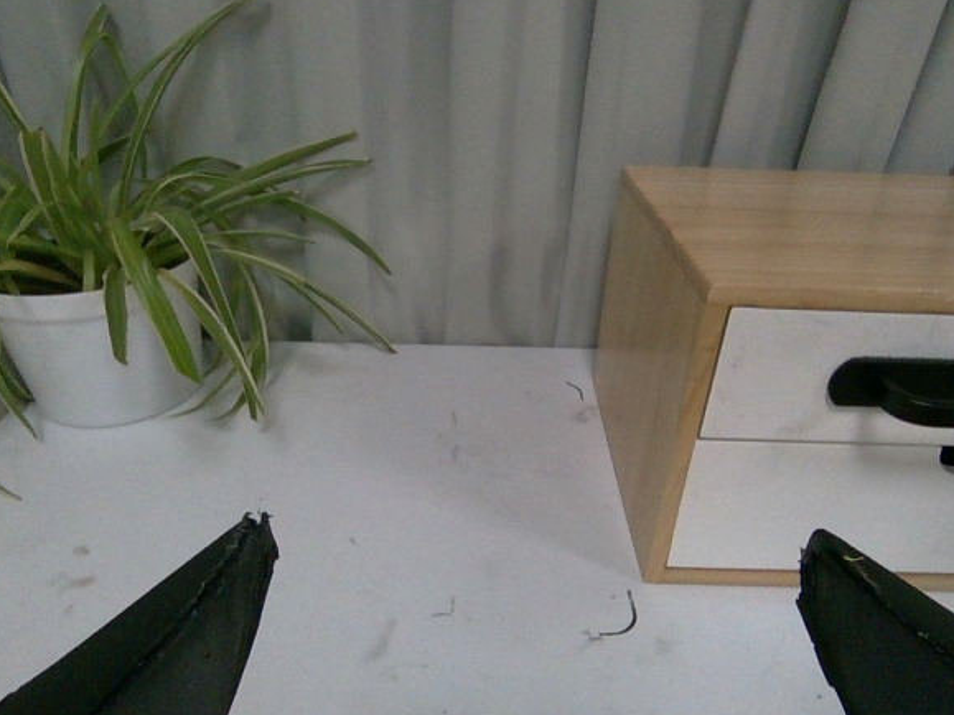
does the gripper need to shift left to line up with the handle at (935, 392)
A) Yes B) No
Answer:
B
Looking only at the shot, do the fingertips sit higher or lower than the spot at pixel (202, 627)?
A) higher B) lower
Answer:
A
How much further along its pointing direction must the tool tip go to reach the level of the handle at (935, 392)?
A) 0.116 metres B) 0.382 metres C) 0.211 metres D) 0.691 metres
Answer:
C
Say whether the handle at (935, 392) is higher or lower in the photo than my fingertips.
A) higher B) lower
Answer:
A
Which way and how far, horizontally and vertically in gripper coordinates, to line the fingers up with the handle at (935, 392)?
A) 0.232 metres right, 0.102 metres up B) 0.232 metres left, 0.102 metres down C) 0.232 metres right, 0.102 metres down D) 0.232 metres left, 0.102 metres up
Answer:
C
